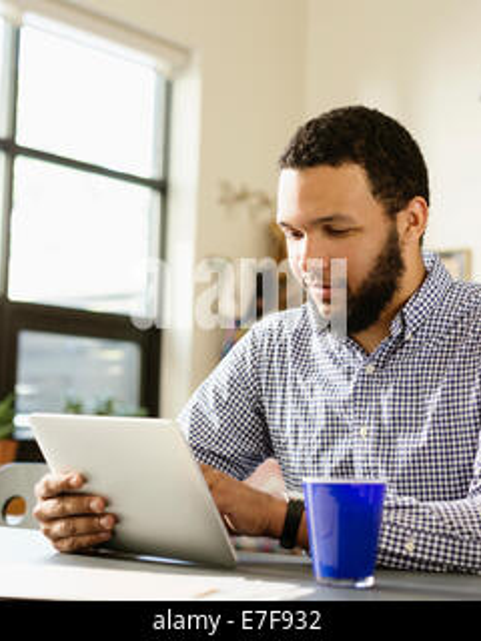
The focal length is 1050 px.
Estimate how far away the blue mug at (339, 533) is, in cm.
99.5
